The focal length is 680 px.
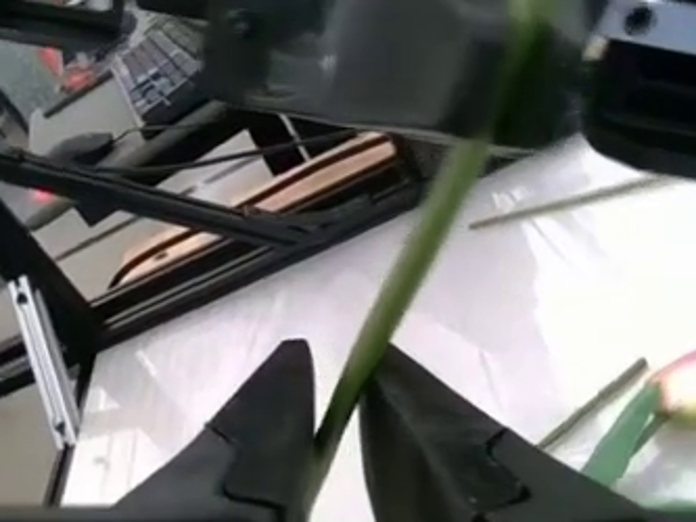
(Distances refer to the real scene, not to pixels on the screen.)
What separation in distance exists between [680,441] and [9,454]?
6.512ft

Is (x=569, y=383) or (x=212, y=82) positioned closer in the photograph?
(x=212, y=82)

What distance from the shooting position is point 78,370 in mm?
593

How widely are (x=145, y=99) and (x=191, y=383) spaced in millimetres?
470

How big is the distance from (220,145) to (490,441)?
2.548 ft

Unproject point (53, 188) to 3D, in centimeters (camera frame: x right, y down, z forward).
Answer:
(-23.9, -5.8, 52.6)

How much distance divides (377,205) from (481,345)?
186 millimetres

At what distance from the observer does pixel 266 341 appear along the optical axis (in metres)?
0.54

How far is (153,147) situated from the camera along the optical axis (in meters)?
0.79

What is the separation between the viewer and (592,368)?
39.7 cm

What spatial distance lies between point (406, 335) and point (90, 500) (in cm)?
25.9

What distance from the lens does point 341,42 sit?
11.1 cm

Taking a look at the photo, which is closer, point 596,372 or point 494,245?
point 596,372

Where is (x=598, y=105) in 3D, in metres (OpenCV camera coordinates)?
(0.057, -0.036, 0.164)

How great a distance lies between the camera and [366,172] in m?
0.63

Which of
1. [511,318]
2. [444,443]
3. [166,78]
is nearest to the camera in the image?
[444,443]

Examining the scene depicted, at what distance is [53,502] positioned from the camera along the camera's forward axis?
19.39 inches

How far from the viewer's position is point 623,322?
16.31 inches

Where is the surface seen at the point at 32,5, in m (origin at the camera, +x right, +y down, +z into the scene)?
(-0.070, -0.057, 0.143)

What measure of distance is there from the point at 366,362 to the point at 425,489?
0.090ft

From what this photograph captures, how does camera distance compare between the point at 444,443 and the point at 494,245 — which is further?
the point at 494,245

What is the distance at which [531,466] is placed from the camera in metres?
0.07

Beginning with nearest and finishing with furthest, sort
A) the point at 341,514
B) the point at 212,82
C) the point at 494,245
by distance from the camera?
the point at 212,82, the point at 341,514, the point at 494,245
